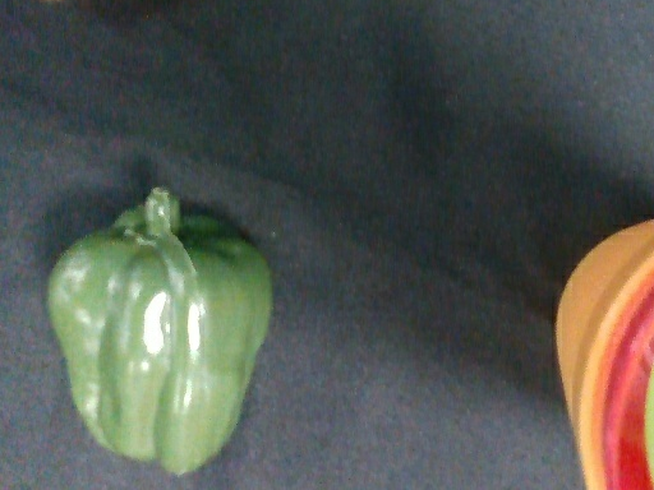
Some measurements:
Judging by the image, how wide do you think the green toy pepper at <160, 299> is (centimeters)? Probably around 4.8 centimeters.
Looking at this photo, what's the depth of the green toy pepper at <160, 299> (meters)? Roughly 0.165 meters from the viewpoint.
